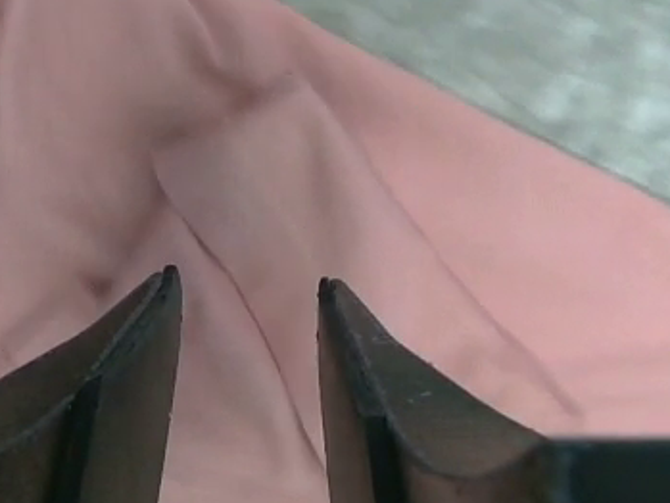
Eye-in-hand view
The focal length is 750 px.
Operator: The surface at (292,77) and the wrinkled pink cloth at pixel (434,237): distance? (in millimetres) No need to be exact.
Robot: ~79 mm
Operator: whats closer to the camera the surface at (292,77) or the wrinkled pink cloth at pixel (434,237)
Robot: The surface at (292,77)
Operator: Distance of the surface at (461,338) from the lens? (in millimetres) No need to be exact.
Robot: ~288 mm
Operator: The surface at (302,480) is how far from the camera? (in millimetres) No need to be exact.
Robot: ~279 mm
Operator: If I drew a straight line from the surface at (50,392) to the surface at (367,68), how long would it be? (in millimetres) No need to be exact.
Robot: ~178 mm
